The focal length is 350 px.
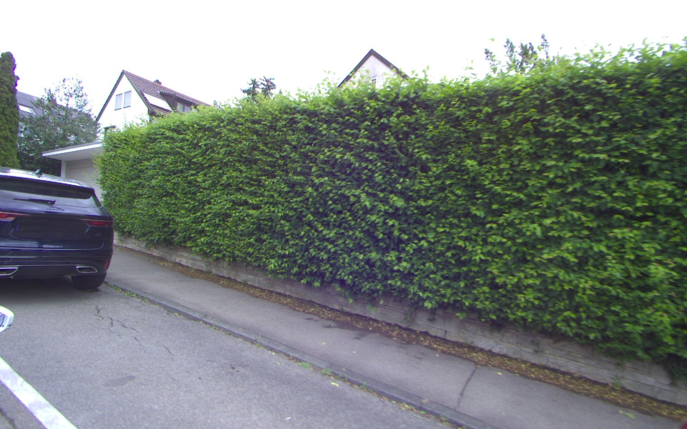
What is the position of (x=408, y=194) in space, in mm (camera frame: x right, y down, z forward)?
(827, -371, 4645)

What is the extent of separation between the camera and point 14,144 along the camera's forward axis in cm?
1825

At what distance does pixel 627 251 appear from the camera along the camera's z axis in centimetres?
354

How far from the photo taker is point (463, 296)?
4.35 m

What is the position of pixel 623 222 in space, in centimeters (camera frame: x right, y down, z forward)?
(282, -1, 358)

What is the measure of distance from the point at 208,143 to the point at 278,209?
6.44 feet

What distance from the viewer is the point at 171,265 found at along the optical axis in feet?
25.9

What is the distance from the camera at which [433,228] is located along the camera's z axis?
14.7ft

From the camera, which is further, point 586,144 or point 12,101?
point 12,101

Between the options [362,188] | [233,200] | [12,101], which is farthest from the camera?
[12,101]

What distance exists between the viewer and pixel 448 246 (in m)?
4.45

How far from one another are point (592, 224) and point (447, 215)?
151cm

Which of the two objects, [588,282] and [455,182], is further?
[455,182]

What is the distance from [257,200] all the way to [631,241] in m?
5.01

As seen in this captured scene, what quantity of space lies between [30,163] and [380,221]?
24370 millimetres

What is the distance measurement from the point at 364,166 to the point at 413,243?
3.89 ft

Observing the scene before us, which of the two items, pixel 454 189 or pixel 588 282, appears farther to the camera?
pixel 454 189

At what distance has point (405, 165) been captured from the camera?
463 centimetres

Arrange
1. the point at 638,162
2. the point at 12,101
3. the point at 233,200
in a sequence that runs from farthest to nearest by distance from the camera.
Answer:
the point at 12,101 → the point at 233,200 → the point at 638,162

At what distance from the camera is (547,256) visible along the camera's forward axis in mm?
3769

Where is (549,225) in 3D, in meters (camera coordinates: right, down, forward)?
(2.18, 0.02, 3.77)

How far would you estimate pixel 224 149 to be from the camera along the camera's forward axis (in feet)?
20.6

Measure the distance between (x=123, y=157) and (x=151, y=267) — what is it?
2.92m
